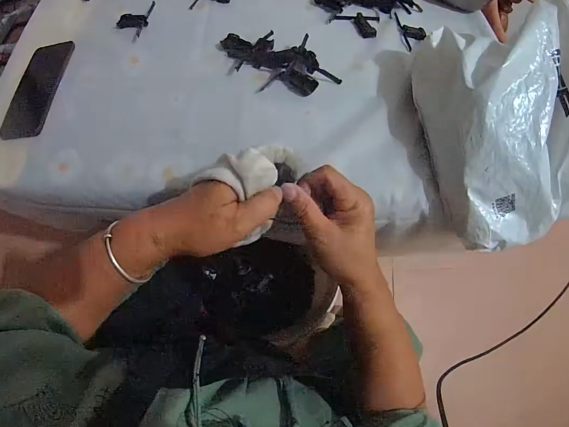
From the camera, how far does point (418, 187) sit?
365 mm

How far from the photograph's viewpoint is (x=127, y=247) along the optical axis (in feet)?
0.785

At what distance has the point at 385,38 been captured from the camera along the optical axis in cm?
44.3

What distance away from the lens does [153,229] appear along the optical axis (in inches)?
9.36

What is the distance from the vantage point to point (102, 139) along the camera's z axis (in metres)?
0.328

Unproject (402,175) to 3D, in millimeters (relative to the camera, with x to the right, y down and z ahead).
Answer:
(138, -44, 366)

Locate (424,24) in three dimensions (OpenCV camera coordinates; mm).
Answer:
(248, -322, 464)

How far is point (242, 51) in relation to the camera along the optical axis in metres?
0.388

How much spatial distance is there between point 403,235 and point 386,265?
1.660 ft

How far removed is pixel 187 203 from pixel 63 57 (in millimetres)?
351

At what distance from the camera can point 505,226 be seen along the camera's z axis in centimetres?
33.2

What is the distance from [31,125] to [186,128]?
21.4 centimetres

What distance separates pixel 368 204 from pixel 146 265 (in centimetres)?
19.3

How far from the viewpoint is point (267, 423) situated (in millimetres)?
235

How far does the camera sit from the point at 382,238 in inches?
15.91

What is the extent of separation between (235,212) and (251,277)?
0.463 meters

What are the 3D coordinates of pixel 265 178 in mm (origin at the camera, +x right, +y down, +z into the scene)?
(-14, -25, 239)

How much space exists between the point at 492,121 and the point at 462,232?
0.433 feet
